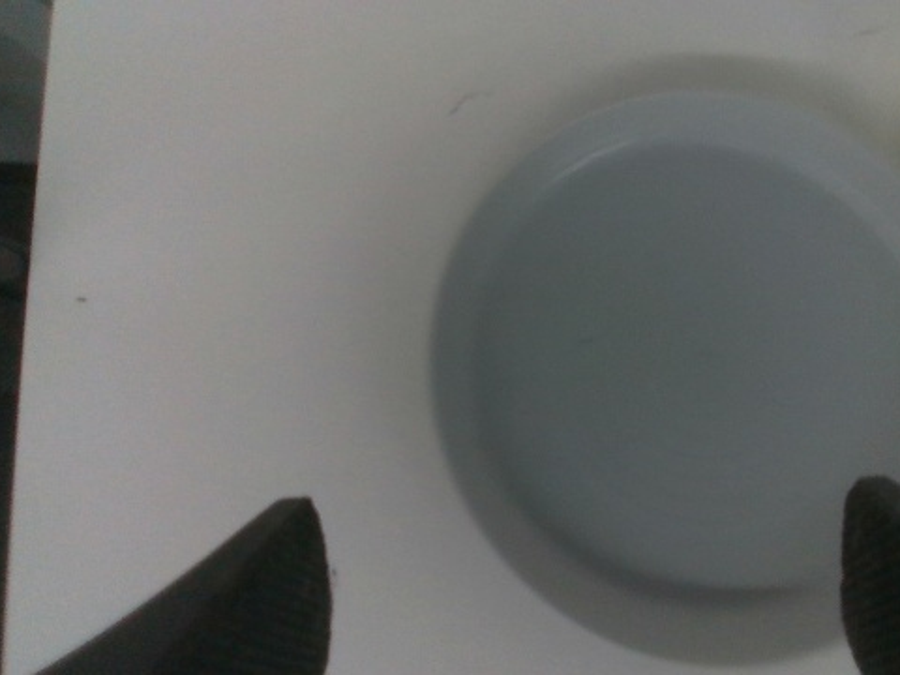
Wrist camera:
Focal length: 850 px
How far sideways must you move the gripper to be aligned with the grey bowl at (713, 366)? Answer in cm. Roughly is fine.
Just about 5 cm to the right.
Along the direction of approach, how far does the grey bowl at (713, 366) lie ahead of the tips? Answer in cm. Roughly is fine.
About 17 cm, forward only.
